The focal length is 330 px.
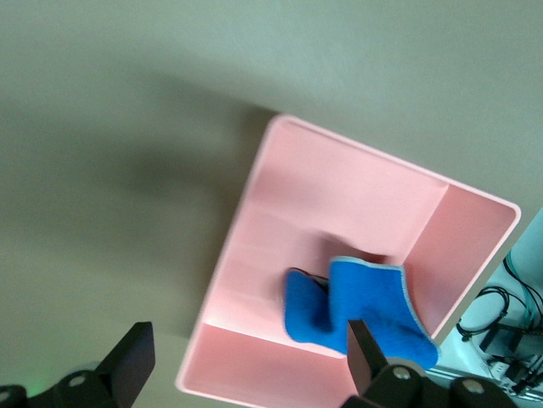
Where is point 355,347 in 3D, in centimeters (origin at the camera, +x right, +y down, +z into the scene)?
(3.3, 5.7, 13.1)

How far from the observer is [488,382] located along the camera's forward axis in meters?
0.095

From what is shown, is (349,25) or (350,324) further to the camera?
(349,25)

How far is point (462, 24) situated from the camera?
317mm

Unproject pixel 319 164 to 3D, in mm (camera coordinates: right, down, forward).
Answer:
(51, -46, 368)

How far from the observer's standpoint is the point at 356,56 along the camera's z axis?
326 mm

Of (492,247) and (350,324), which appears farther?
(492,247)

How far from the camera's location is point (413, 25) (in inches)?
12.45

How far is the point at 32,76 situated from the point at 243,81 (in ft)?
0.695

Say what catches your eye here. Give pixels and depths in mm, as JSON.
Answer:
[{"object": "cloth", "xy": [365, 306], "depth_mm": 339}, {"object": "pink bin", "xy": [339, 188], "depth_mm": 380}]

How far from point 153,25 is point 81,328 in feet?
1.312

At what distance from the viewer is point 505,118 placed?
35.4cm

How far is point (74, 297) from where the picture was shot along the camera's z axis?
0.431 meters

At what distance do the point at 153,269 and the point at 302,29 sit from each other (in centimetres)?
32.5

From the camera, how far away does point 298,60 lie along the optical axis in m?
0.327

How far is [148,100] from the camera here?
1.109 feet

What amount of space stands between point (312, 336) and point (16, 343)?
0.424 meters

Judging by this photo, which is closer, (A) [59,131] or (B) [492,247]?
(B) [492,247]
